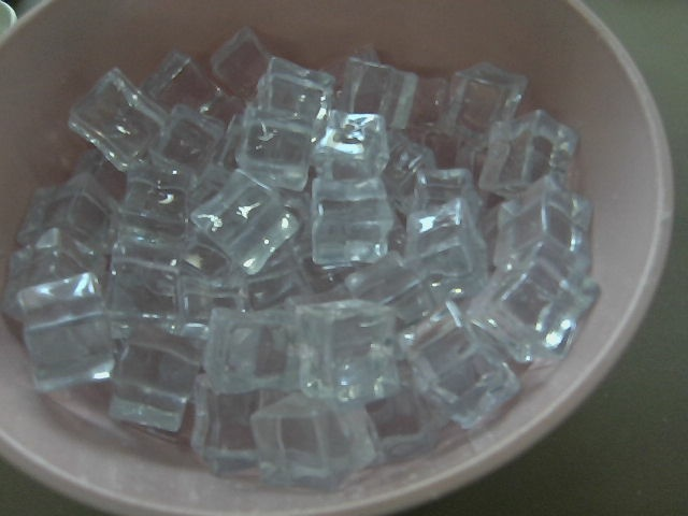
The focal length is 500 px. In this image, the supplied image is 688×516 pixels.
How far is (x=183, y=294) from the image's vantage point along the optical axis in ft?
0.576

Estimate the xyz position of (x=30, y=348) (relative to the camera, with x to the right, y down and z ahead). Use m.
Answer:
(-0.094, 0.026, 0.149)

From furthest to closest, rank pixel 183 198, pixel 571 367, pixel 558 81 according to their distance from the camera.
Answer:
1. pixel 183 198
2. pixel 558 81
3. pixel 571 367

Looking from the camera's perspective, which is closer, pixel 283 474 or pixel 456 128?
pixel 283 474

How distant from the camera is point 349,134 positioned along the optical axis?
194mm

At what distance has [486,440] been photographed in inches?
5.24

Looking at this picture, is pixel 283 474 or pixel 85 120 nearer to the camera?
pixel 283 474

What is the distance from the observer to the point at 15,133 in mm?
177

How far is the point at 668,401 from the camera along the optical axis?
19.5 centimetres

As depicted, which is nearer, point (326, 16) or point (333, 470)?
point (333, 470)

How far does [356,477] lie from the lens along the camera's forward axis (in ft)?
0.473

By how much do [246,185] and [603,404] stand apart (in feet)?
0.529

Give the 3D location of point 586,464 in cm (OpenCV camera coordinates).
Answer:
(9.0, 7.6, 18.5)

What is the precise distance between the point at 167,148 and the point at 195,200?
2.7cm

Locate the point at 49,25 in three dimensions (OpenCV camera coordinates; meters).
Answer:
(-0.102, -0.081, 0.171)

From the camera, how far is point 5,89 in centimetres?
16.9

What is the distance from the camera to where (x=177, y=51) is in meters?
0.201

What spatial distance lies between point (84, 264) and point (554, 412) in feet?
0.516

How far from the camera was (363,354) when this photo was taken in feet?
0.497

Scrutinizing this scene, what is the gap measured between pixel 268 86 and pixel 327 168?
4.1 centimetres

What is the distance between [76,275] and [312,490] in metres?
0.105

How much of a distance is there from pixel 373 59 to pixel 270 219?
0.083 m

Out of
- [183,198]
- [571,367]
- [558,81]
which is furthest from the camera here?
[183,198]
